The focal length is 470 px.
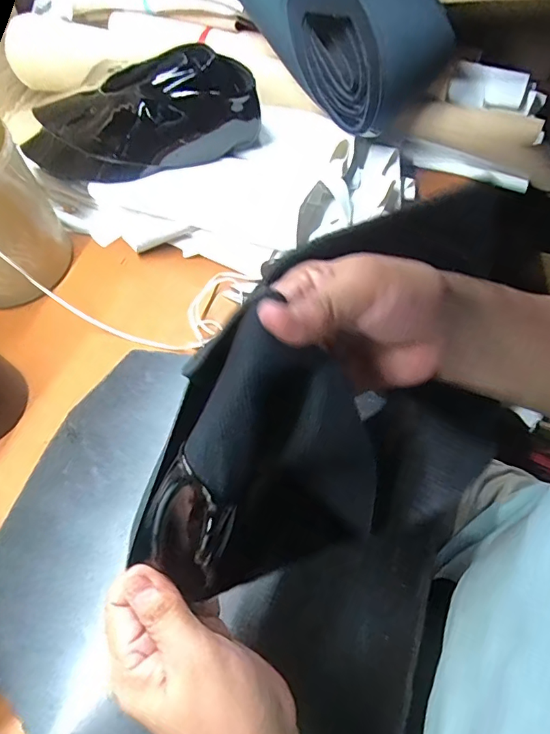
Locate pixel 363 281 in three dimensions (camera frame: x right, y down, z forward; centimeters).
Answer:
(4.1, -3.9, 21.6)

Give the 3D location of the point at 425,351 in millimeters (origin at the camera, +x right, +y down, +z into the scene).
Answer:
(79, -8, 244)

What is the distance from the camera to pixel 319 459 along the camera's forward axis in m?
0.22

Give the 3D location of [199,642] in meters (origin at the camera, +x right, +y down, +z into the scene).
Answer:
(-0.036, 0.133, 0.226)

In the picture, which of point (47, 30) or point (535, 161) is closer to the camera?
point (535, 161)

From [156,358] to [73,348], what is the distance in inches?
3.85

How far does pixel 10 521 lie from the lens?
38.2cm

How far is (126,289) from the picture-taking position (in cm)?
50.9

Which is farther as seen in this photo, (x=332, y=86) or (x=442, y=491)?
(x=332, y=86)

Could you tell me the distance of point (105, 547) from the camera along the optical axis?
1.201ft

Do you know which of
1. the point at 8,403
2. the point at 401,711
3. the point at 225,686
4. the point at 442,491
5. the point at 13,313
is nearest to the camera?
the point at 225,686

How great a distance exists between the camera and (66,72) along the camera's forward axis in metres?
0.59

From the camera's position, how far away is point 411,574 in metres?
0.34

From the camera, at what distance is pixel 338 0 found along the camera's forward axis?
1.507 feet

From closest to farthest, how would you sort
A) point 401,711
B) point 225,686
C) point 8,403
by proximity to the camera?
1. point 225,686
2. point 401,711
3. point 8,403

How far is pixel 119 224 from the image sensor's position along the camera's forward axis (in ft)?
1.79

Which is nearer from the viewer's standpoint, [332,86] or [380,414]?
[380,414]

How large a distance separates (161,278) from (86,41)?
0.32 meters

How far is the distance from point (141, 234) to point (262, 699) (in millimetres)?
465

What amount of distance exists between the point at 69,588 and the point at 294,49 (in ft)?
1.72

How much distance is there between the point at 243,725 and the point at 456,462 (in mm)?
162

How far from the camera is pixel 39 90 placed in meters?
0.64

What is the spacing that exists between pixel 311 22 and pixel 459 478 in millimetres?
457
